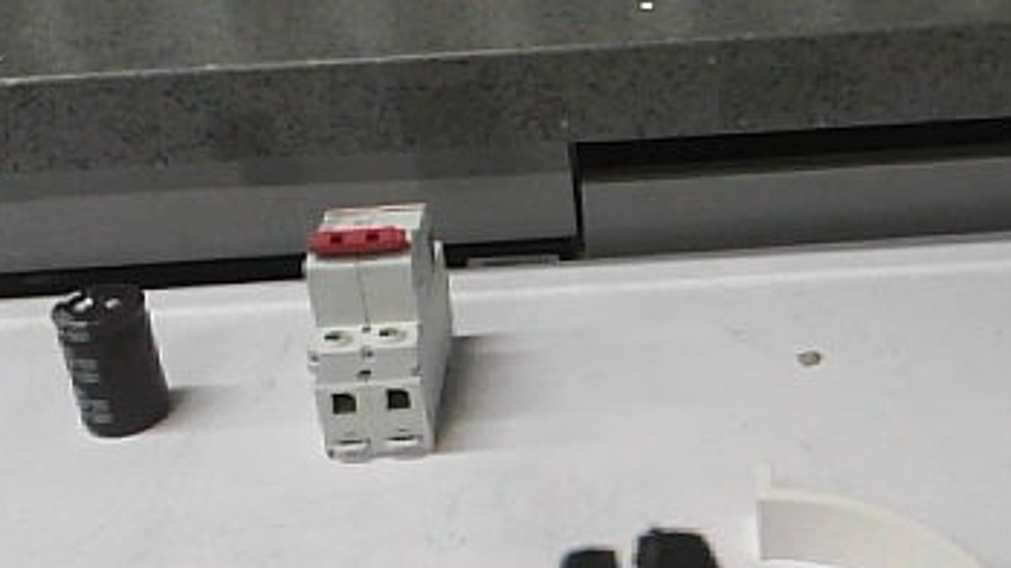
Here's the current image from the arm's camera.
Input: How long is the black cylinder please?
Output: approximately 0.053m
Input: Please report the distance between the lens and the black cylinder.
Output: approximately 0.484m
